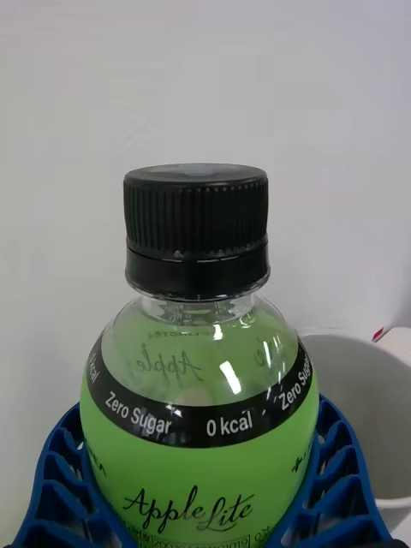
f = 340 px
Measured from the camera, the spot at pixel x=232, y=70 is thirty-two centimetres away.
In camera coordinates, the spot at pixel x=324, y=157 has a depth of forty centimetres.
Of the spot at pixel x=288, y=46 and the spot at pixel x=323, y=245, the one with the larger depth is the spot at pixel x=323, y=245.
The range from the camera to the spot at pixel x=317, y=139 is thirty-eight centimetres.
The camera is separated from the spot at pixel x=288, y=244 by forty-one centimetres.
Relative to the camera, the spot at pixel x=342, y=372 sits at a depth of forty-four centimetres.
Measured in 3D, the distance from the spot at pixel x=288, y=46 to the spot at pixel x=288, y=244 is twenty-one centimetres.
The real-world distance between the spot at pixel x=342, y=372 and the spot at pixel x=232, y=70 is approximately thirty-eight centimetres.
